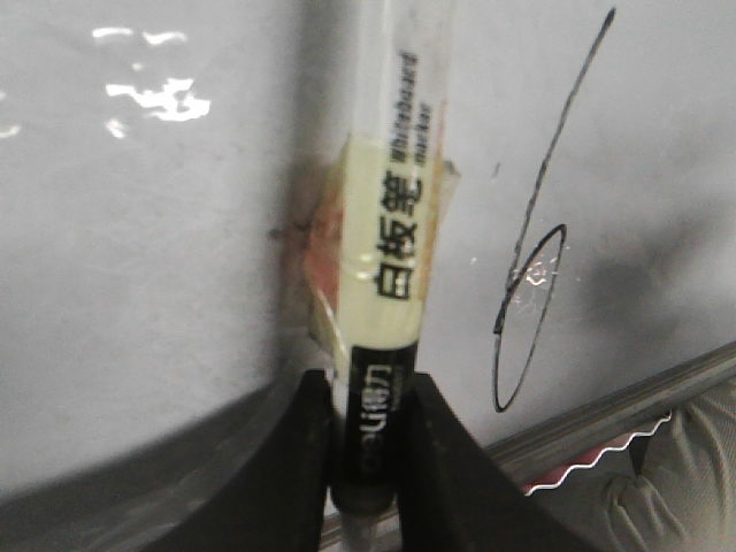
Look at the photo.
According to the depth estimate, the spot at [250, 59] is 8.6 cm from the camera.
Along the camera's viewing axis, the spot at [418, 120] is 8.2 cm out.
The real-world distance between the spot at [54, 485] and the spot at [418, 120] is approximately 8.2 cm.
